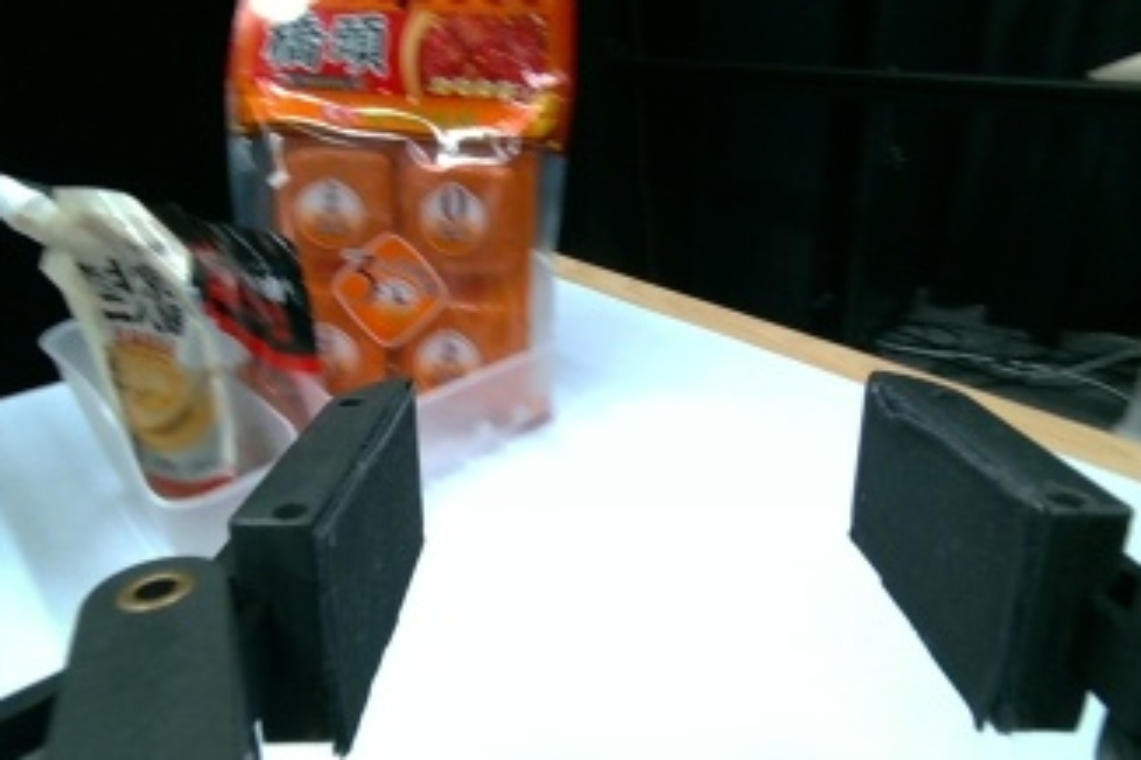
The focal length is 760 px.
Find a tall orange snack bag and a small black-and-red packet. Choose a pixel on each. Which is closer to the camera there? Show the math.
Tall orange snack bag: at (407, 180), depth: about 41.2 cm
Small black-and-red packet: at (253, 299), depth: about 34.0 cm
Compare the depths: 34.0 < 41.2
Closer: small black-and-red packet
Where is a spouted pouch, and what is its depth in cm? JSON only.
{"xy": [141, 358], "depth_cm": 33.1}
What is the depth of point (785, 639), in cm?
29.5
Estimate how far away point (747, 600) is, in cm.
31.5
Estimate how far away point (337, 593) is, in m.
0.070
